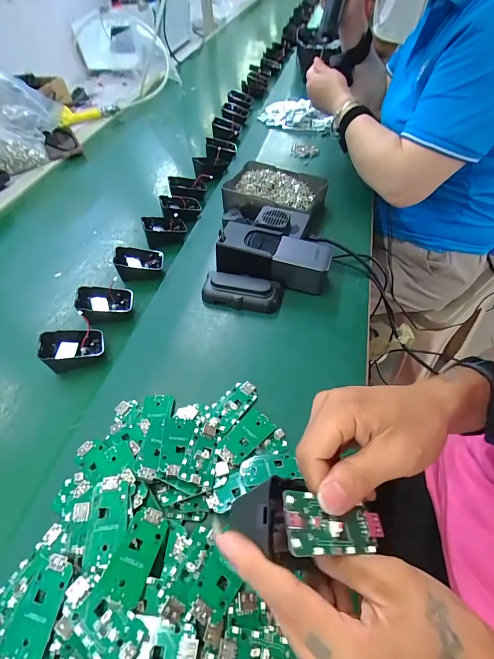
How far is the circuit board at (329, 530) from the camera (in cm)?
19.3
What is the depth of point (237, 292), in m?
0.45
